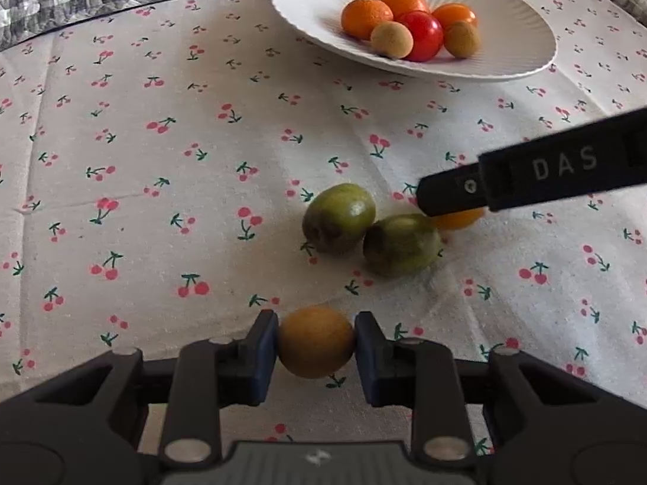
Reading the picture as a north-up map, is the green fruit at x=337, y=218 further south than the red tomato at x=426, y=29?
yes

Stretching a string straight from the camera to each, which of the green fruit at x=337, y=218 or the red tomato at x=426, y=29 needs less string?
the green fruit

